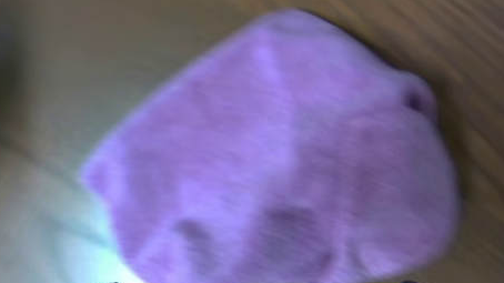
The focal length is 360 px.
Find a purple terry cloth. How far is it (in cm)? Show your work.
Location: (272, 178)
Opposite edges: (127, 261), (430, 92)
Size in the image = √((430 − 127)² + (261 − 92)²) = 347 px
Physical size ≈ 23.7 cm
Distance from the camera = focal length × physical size / size in the image = 360 × 23.7 / 347 = 24.6 cm
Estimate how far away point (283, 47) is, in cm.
21.8
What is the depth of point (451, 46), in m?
0.23
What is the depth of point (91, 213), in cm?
28.0
